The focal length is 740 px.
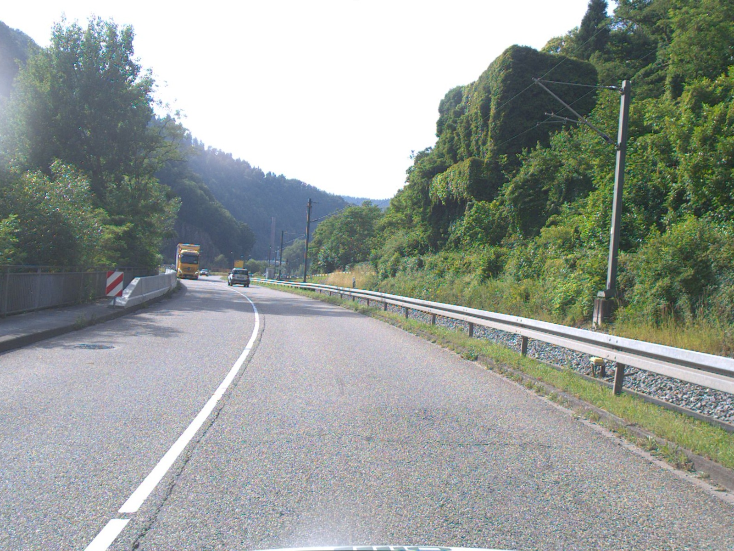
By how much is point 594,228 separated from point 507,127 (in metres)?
20.6

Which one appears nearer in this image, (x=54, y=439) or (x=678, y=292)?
(x=54, y=439)

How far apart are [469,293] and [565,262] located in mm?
9151

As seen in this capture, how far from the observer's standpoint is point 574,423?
7.95 meters

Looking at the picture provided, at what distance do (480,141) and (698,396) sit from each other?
43810 millimetres

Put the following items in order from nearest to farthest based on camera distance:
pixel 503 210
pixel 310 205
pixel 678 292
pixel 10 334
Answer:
pixel 10 334 < pixel 678 292 < pixel 503 210 < pixel 310 205

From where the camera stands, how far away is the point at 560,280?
91.0ft

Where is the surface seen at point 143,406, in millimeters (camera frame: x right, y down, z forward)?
(-2521, 1408, 8316)

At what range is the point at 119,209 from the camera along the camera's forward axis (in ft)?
113

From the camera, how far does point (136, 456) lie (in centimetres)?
605

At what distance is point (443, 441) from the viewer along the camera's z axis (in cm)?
694

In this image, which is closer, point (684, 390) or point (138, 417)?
point (138, 417)

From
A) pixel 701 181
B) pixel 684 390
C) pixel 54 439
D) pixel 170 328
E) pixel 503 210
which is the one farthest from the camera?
pixel 503 210

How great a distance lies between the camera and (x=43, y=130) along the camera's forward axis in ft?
126

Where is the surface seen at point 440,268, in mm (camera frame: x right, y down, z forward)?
(4583, -400, 46494)

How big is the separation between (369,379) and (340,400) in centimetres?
190

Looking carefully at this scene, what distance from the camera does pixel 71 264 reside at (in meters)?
23.3

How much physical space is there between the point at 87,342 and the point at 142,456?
9876 mm

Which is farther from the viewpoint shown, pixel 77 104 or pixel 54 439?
pixel 77 104

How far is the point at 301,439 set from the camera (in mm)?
6863

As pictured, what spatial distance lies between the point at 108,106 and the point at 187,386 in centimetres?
3491

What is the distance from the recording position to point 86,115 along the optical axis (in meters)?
42.2

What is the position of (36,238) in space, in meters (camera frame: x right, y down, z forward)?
(-9.83, -1.04, 21.87)
